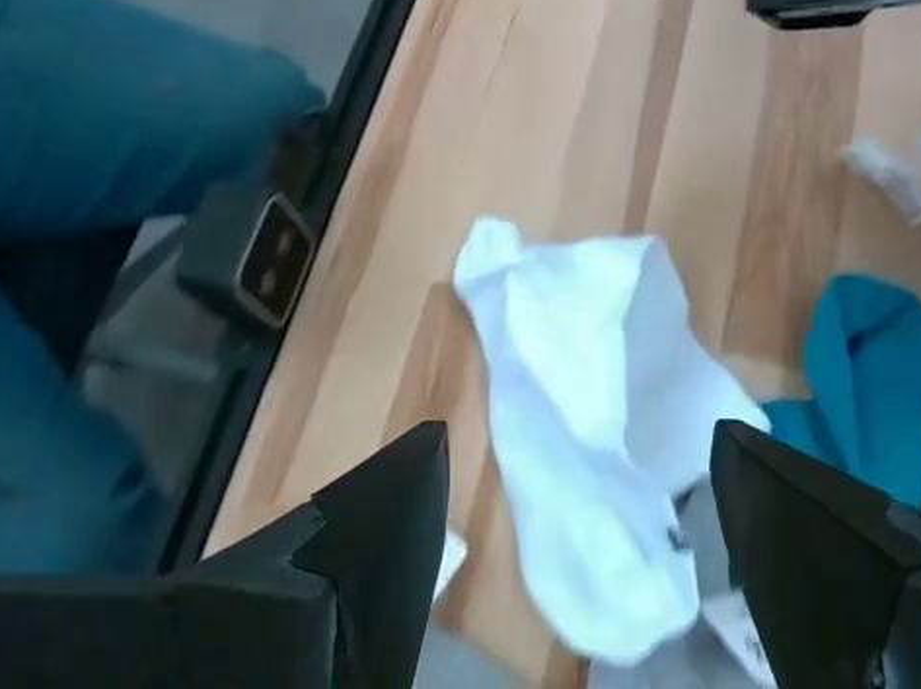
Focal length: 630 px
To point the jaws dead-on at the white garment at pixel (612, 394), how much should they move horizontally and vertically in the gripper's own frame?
0.021 metres right, then 0.037 metres down.
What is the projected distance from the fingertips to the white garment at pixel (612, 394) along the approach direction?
~0.100 metres.
